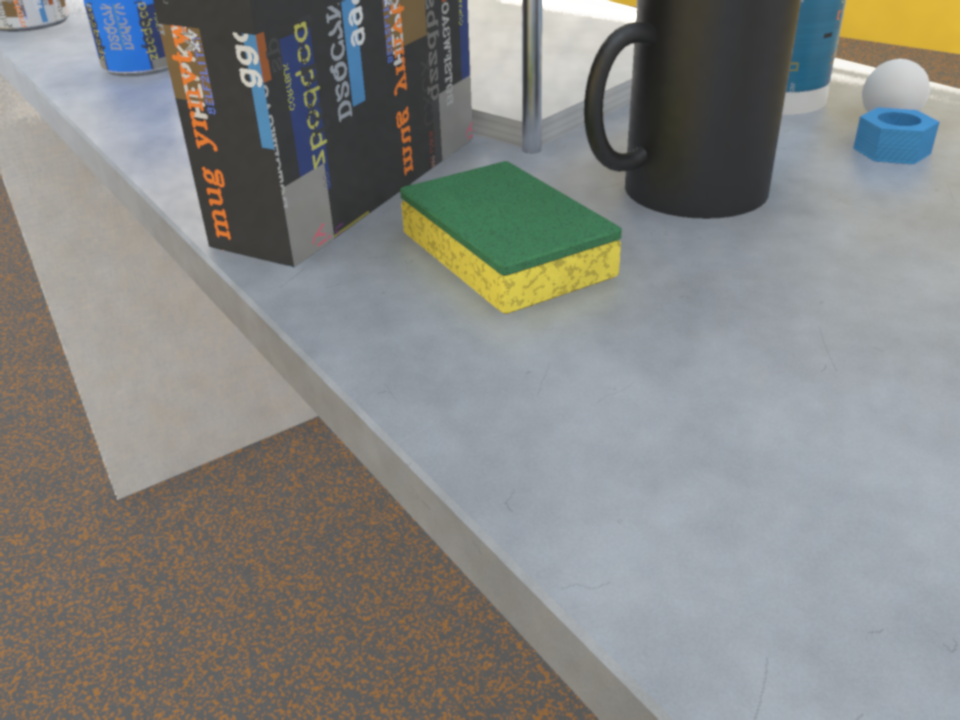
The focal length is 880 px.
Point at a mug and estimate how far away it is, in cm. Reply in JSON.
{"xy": [698, 103], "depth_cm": 43.9}
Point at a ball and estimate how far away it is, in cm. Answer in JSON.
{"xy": [896, 86], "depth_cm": 55.4}
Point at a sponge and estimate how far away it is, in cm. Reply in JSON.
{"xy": [511, 235], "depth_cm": 40.4}
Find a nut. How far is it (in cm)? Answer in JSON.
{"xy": [896, 135], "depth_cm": 51.7}
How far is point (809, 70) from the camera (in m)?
0.58
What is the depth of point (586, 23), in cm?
75.1
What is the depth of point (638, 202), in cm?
48.9
